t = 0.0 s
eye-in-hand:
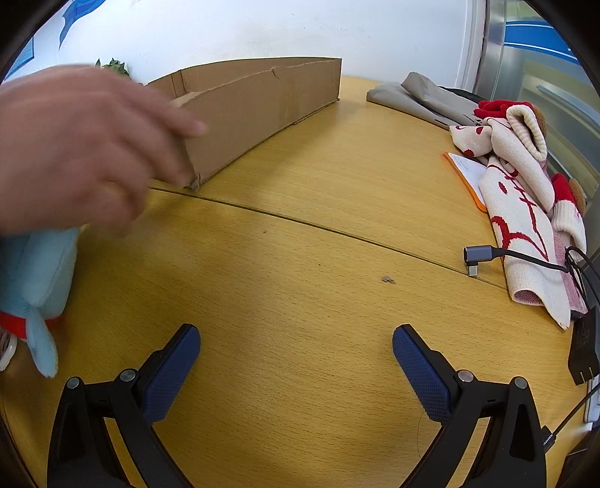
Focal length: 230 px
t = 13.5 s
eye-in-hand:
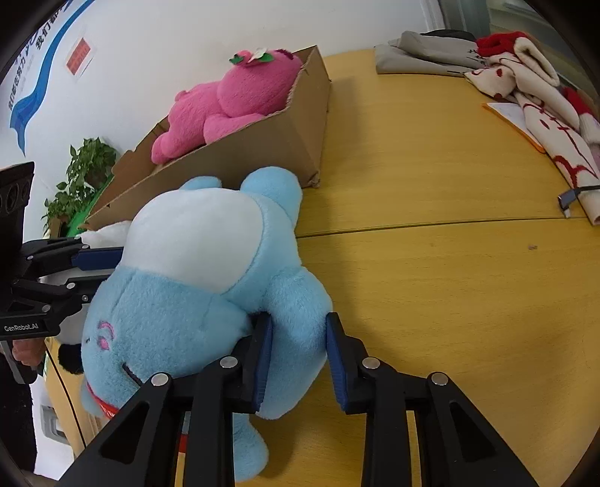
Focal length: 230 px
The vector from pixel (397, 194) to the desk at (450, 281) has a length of 82 millimeters.
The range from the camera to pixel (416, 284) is 129 millimeters.
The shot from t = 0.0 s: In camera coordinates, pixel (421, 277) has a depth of 134 millimeters.
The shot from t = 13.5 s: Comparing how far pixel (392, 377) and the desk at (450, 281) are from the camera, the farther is the desk at (450, 281).
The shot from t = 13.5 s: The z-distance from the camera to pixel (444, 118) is 196 millimeters.
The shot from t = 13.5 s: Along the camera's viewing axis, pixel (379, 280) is 140 millimeters out.
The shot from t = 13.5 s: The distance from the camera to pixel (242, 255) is 108 millimeters.
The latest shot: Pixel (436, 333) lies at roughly 110 millimeters from the camera.
